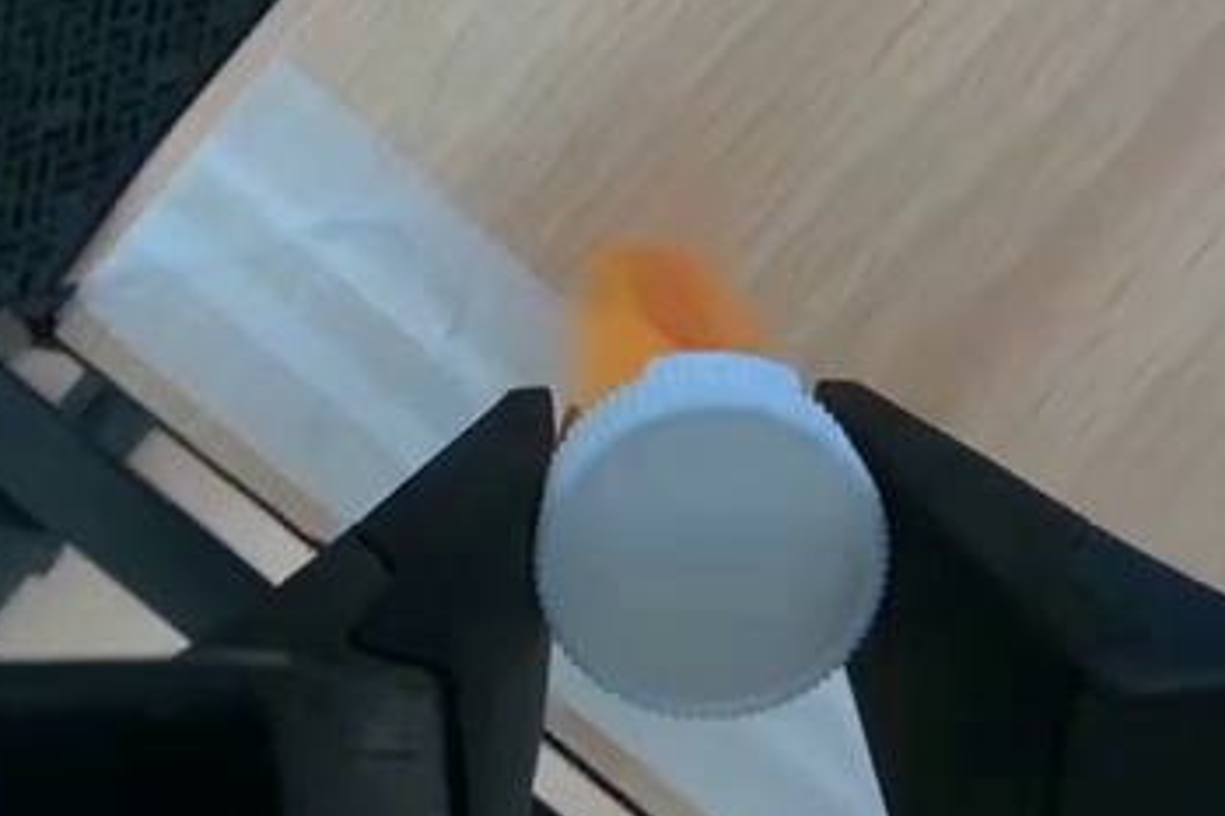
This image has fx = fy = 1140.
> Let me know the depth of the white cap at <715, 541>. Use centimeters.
Around 8.3cm
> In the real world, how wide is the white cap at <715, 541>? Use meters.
Around 0.026m
